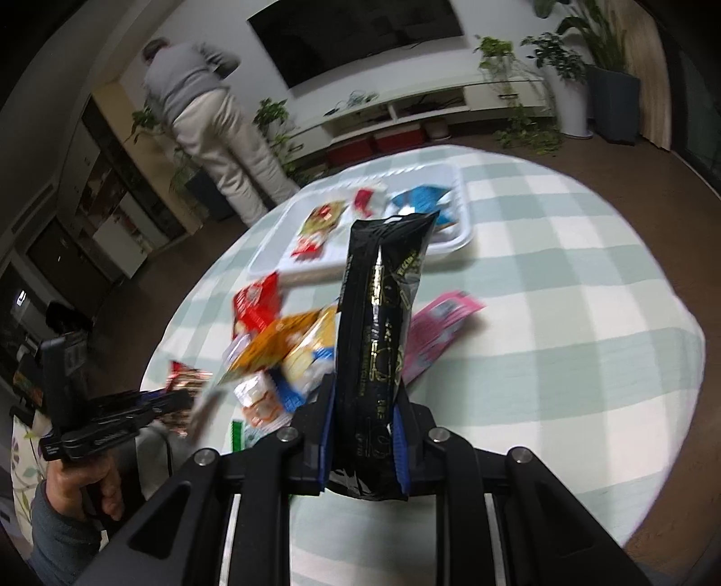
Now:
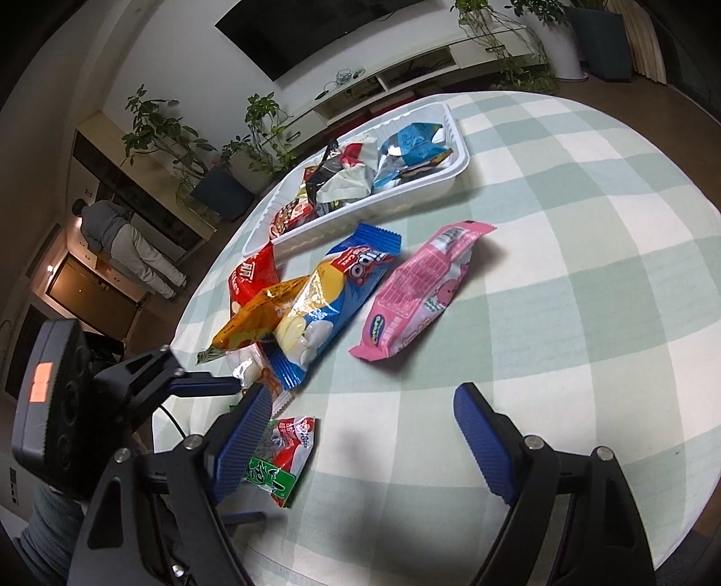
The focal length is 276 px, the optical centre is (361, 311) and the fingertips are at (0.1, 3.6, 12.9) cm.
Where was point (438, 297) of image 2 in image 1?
[428, 354]
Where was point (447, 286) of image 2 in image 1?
[436, 347]
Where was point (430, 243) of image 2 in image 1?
[428, 309]
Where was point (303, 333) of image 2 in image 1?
[308, 367]
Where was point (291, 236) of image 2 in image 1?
[299, 269]
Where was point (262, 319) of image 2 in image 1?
[275, 347]
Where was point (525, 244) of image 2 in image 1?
[505, 319]
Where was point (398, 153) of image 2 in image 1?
[411, 214]
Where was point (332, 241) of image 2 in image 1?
[336, 283]
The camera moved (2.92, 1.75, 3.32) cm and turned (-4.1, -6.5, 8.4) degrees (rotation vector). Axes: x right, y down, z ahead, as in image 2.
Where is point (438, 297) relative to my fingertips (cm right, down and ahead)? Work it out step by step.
Match in image 1: (428, 354)
Lens distortion: small
Corrected for the turn = (428, 354) rotated by (4.1, 6.5, -8.4) degrees = (466, 322)
Parallax in x = 466 - 438 = 28 px
Pixels from centre = 466 - 361 = 105 px
Depth = (focal length × move right - pixels from centre × move ahead) / parallax = (276 × 2.92 - 105 × 3.32) / 28 = (805.92 - 348.6) / 28 = 457.32 / 28 = 16.3 cm
Right of the camera ≈ 4.7 cm
Down from the camera ≈ -0.9 cm
From the fingertips = (right, down, depth) - fingertips = (4.7, -0.9, 16.3) - (0.1, 3.6, 12.9) = (4.6, -4.5, 3.4) cm
Between the fingers? no
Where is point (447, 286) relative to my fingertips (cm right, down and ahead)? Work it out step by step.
Match in image 1: (436, 347)
Lens distortion: too large to triangulate
Estimated depth ≈ 16.1 cm
Right of the camera ≈ 5.2 cm
Down from the camera ≈ -1.5 cm
From the fingertips = (right, down, depth) - fingertips = (5.2, -1.5, 16.1) - (0.1, 3.6, 12.9) = (5.1, -5.1, 3.2) cm
Between the fingers? no
